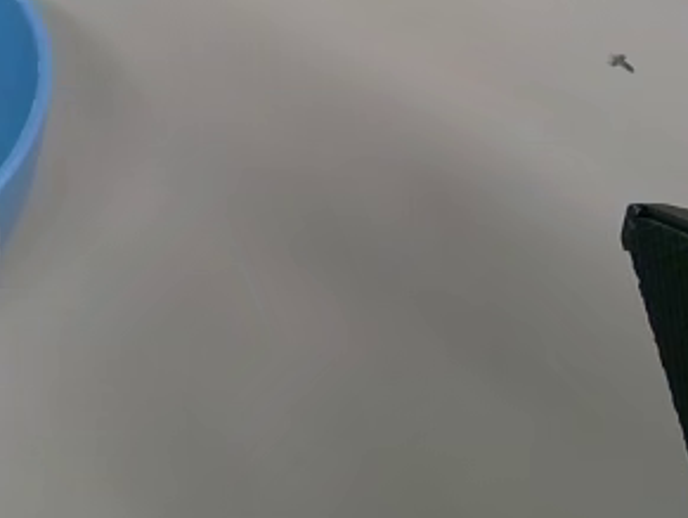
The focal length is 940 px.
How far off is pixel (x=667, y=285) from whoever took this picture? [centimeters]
10.1 cm, roughly.
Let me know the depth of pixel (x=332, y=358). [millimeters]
Depth: 228 mm.
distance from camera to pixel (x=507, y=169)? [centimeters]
It's 27.8 cm away.
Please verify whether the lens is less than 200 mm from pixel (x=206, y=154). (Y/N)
N
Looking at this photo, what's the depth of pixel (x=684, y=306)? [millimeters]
It's roughly 98 mm from the lens.
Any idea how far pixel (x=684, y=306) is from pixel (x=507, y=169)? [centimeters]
18.4 cm or so.
